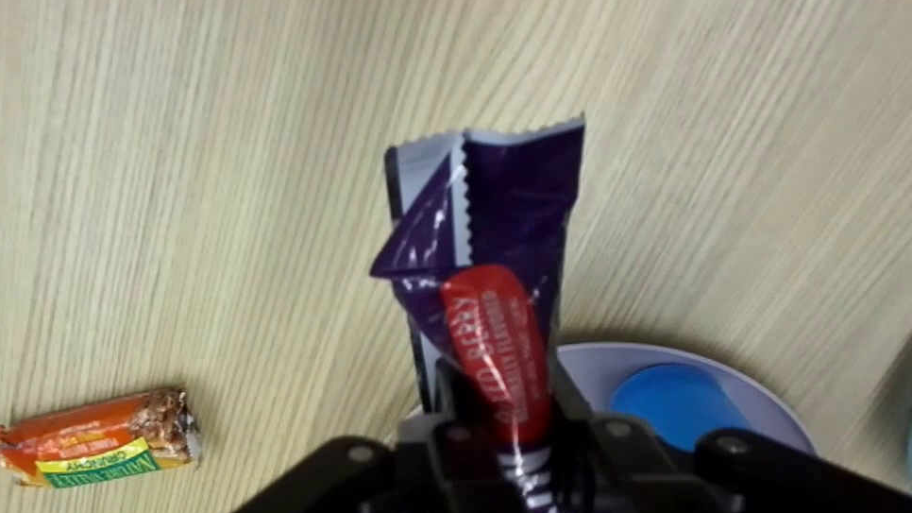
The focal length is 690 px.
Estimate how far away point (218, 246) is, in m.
0.34
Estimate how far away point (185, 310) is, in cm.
36.1
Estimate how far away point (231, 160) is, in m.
0.32
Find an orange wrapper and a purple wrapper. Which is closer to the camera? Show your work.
Orange wrapper: at (90, 438), depth ≈ 37.6 cm
Purple wrapper: at (486, 281), depth ≈ 13.1 cm
Comparison: 13.1 < 37.6
Answer: purple wrapper
